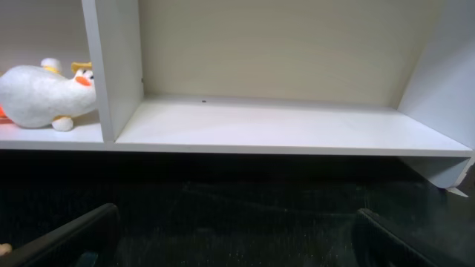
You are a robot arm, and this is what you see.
How far forward along the gripper's axis does the white duck plush sit relative to the gripper's fingertips?
0.195 metres
How far to the side of the end effector does the white duck plush lie?
0.230 metres left
